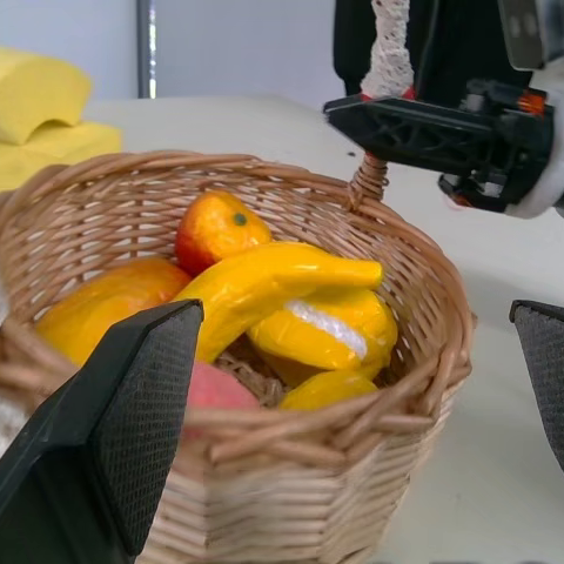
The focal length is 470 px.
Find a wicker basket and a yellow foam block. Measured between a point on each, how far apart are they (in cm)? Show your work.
Wicker basket: at (277, 487), depth ≈ 12.9 cm
Yellow foam block: at (29, 91), depth ≈ 37.1 cm
Offset in the image plane ≈ 30.8 cm
Depth offset = 37.1 − 12.9 = 24.2 cm
Total distance = √(offset in the image plane² + depth offset²) = √(30.8² + 24.2²) = 39.2 cm
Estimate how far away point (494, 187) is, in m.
0.208
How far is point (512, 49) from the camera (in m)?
0.212
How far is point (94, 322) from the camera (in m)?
0.202
